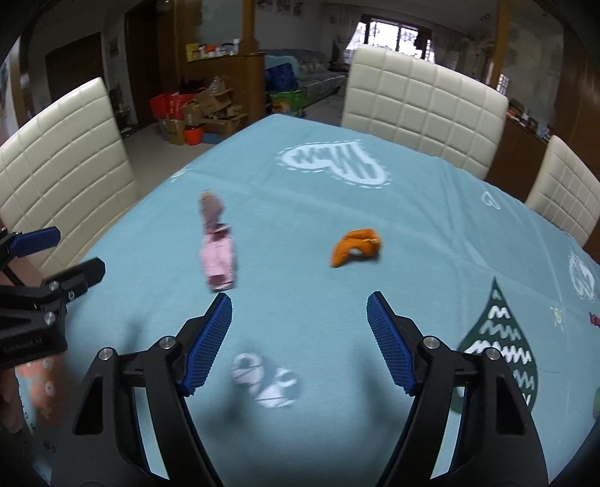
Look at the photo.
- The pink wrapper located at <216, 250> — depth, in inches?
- 7.3 in from the camera.
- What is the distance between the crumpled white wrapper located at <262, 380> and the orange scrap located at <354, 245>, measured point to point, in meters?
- About 0.133 m apart.
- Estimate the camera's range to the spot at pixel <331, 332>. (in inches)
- It's roughly 6.4 in from the lens.
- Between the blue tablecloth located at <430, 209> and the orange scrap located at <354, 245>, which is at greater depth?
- The blue tablecloth is deeper.
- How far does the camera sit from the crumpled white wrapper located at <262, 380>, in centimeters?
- About 13.6 cm from the camera.
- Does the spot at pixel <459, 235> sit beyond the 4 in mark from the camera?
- Yep
